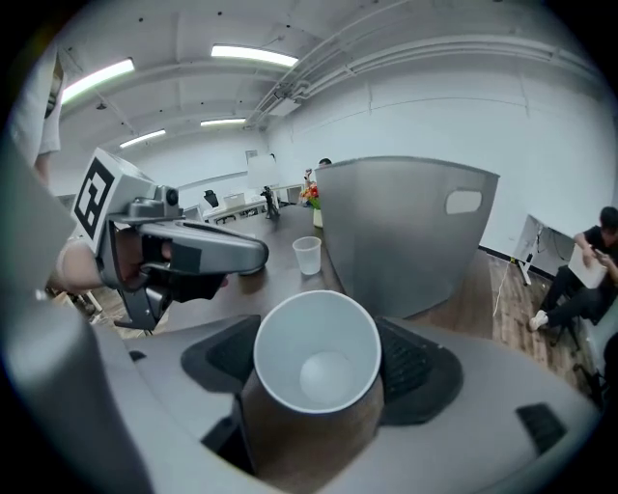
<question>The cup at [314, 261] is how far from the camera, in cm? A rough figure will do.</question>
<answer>34 cm.</answer>
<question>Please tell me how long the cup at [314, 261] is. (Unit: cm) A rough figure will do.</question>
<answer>9 cm.</answer>
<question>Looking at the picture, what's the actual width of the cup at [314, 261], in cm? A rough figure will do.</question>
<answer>5 cm.</answer>
